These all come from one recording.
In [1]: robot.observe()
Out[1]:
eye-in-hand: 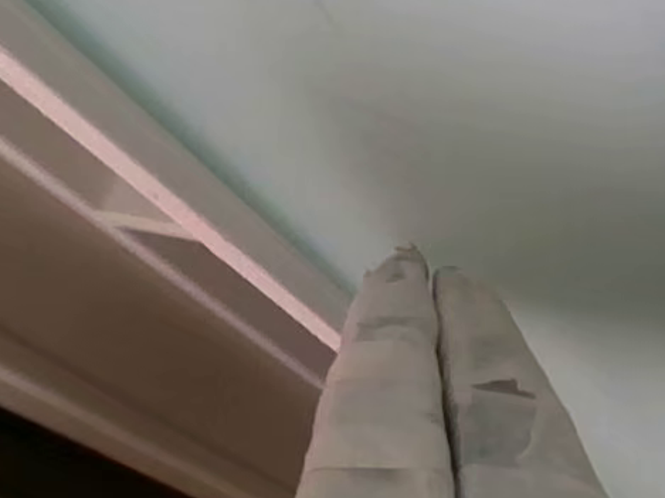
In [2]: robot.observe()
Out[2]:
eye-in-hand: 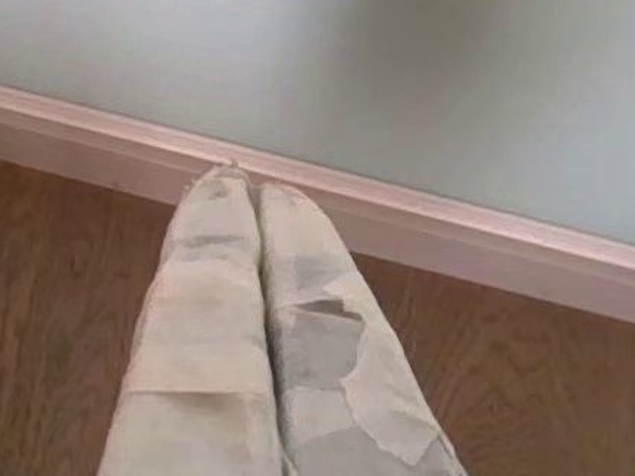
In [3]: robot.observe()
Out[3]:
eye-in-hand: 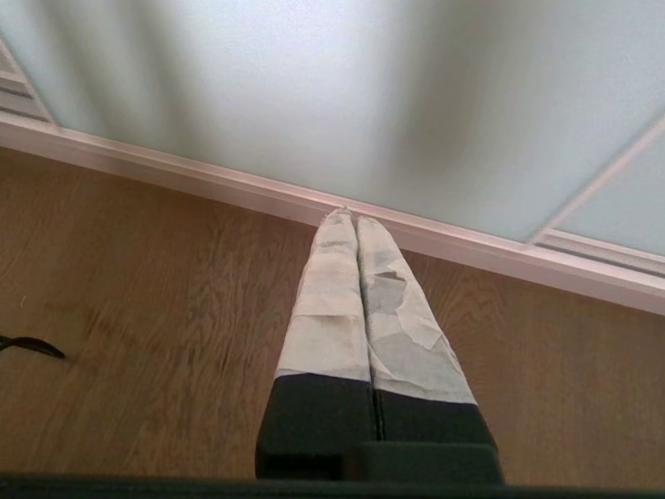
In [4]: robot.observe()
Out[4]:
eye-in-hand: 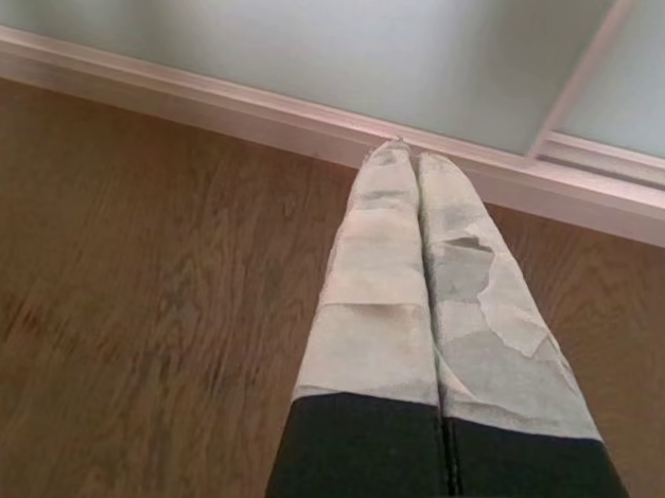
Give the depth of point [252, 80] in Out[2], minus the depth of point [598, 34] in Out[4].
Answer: 0.128 m
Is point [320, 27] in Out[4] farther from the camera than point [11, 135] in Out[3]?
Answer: no
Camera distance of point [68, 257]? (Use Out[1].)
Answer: 0.590 m
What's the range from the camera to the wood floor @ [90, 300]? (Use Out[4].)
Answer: 0.732 m
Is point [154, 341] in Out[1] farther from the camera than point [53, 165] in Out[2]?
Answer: no
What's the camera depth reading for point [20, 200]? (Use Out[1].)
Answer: 0.558 m
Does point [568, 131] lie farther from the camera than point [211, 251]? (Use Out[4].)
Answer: no
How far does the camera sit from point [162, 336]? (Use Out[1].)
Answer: 0.663 m
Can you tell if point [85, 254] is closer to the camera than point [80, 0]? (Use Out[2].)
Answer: no
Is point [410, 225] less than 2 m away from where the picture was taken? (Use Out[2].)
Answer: yes
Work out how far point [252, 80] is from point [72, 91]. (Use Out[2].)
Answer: 0.151 m
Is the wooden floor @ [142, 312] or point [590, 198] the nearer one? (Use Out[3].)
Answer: point [590, 198]
